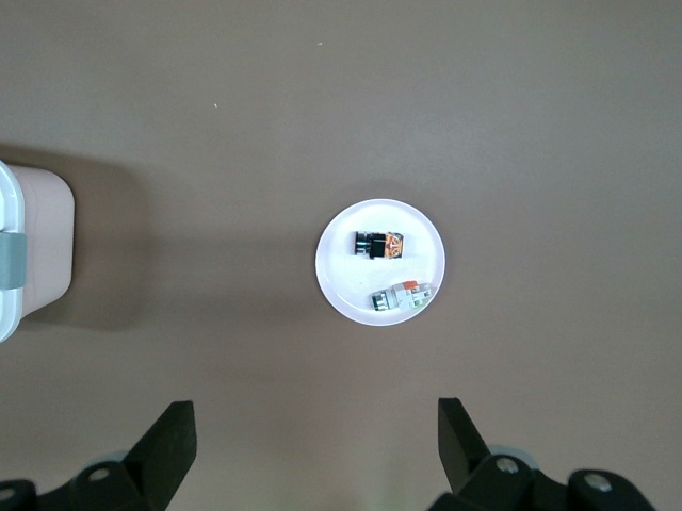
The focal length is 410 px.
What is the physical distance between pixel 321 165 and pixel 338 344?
0.269 metres

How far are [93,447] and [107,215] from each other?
385 mm

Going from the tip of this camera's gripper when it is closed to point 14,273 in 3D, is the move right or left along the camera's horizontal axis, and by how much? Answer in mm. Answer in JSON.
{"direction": "left", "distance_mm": 363}

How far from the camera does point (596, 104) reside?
0.564 m

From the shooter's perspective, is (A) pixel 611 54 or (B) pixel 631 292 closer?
(A) pixel 611 54

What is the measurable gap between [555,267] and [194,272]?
1.758ft

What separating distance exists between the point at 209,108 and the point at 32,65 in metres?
0.255

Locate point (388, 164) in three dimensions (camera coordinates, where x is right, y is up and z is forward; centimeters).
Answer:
(6.4, 13.2, 58.5)

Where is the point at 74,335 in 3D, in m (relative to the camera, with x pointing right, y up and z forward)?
(-0.422, -0.123, 0.640)

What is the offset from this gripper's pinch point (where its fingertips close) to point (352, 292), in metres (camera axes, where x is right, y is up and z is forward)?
(0.024, 0.008, 0.448)

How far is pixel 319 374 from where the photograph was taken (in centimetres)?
64.0

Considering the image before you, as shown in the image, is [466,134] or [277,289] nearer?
[466,134]

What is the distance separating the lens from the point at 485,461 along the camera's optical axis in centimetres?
10.9

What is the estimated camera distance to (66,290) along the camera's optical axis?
0.623 metres

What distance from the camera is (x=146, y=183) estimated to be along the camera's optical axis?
1.963 feet

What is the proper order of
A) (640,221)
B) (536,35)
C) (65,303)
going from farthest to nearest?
(65,303) > (640,221) > (536,35)

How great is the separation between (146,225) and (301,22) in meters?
0.362

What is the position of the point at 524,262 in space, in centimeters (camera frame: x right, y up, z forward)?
(26.6, -0.8, 60.3)

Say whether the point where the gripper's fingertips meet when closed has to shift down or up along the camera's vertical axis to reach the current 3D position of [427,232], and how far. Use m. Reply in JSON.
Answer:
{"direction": "up", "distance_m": 0.095}

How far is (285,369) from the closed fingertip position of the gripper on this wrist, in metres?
0.497

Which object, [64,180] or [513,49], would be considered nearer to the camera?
[513,49]

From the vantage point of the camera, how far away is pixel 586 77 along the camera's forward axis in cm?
55.8

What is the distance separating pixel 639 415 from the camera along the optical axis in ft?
2.092

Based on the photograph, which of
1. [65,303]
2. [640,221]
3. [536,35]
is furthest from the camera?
[65,303]

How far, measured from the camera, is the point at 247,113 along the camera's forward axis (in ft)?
1.897

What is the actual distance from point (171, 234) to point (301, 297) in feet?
0.702

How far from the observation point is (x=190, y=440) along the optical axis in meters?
0.147
